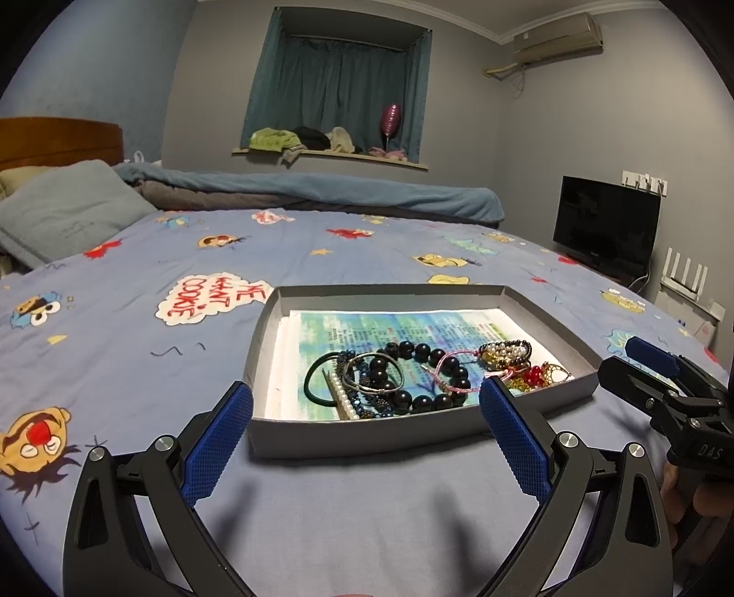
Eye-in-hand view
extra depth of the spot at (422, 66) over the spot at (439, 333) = 1.51m
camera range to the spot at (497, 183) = 2.23m
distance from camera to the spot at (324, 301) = 0.31m
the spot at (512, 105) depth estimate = 1.83m
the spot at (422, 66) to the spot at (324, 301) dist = 2.62m
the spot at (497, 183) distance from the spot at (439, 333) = 2.51m
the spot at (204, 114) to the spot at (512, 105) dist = 2.63m
